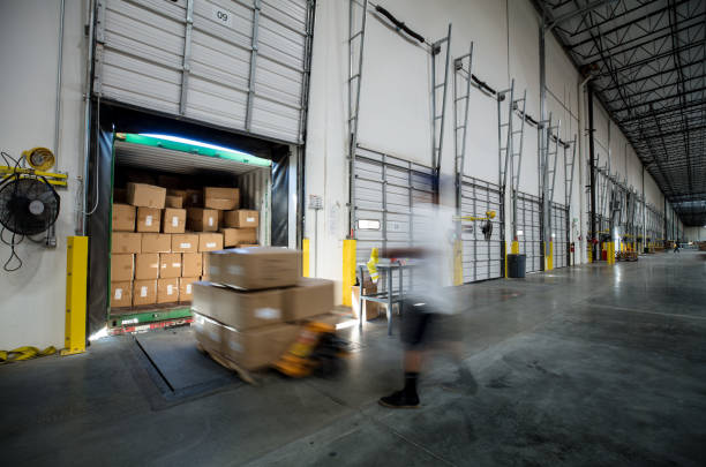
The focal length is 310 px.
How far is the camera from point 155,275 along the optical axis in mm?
4527

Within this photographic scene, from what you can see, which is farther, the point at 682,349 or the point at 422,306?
the point at 682,349

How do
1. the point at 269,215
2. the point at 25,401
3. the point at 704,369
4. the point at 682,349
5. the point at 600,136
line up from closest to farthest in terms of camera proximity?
the point at 25,401, the point at 704,369, the point at 682,349, the point at 269,215, the point at 600,136

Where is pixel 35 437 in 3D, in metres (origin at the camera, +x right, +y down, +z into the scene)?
(-1.89, 1.21, 1.86)

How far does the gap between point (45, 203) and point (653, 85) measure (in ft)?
94.0

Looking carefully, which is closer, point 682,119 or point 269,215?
point 269,215

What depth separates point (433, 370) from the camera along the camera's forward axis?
2.88 metres

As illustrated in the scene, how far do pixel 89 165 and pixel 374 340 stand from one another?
3.81m

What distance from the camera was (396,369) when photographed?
293cm

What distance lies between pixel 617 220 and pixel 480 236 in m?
19.6

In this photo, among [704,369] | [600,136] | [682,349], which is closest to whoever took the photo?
[704,369]

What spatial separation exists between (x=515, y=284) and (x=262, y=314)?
327 inches

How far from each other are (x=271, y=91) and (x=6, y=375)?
4.39 m

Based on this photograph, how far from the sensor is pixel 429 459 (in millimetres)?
1670

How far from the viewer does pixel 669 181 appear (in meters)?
40.5

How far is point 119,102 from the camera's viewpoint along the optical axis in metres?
3.59

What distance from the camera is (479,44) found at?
9711 mm

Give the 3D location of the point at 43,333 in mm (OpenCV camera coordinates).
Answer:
(-3150, 1021, 3195)

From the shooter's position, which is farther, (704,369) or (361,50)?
(361,50)

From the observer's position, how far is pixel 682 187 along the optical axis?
43.3m

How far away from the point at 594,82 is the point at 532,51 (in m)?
9.39

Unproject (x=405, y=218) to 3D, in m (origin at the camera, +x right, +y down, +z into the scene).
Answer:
(1.23, -0.35, 7.34)

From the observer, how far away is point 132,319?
391cm
